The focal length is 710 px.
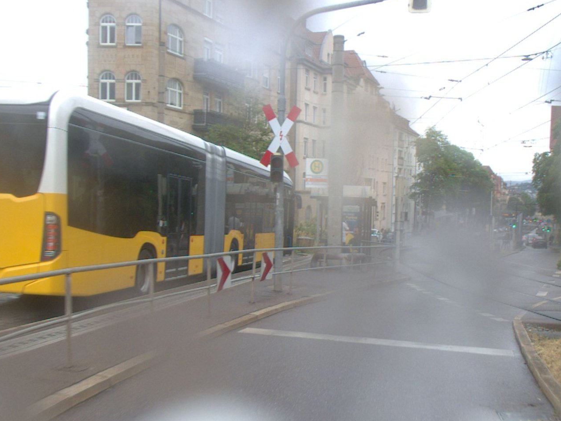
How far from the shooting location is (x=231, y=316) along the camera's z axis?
1127 cm

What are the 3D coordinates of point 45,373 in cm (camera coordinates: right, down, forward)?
(-215, 143, 658)

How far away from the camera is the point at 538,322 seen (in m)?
12.6

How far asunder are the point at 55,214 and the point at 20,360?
3493 millimetres

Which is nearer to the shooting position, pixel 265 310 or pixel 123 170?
pixel 265 310

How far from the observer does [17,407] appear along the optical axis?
18.1 ft

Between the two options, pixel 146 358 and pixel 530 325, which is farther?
pixel 530 325

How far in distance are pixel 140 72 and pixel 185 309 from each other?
35.3m

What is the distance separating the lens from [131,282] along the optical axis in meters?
12.7

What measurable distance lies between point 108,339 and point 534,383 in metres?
4.91

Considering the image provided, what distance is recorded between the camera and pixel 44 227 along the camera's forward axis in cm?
1024

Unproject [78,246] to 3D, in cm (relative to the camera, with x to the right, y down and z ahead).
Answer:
(-302, 51, 1072)

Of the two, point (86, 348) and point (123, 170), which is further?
point (123, 170)

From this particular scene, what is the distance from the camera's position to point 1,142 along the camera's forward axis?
33.7 feet

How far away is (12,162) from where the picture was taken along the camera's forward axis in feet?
34.0

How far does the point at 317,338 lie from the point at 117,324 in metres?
2.74

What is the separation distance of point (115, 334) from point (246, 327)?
8.19 ft

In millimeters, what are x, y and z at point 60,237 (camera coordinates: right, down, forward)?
(-3144, 367, 10305)

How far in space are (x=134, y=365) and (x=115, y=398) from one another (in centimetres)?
93

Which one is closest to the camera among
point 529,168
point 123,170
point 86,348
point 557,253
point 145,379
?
point 145,379

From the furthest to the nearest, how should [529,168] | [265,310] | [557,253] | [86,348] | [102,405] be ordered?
[529,168] > [557,253] > [265,310] > [86,348] > [102,405]

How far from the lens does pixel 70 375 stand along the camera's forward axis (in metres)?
6.48

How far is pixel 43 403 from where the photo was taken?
5681 mm
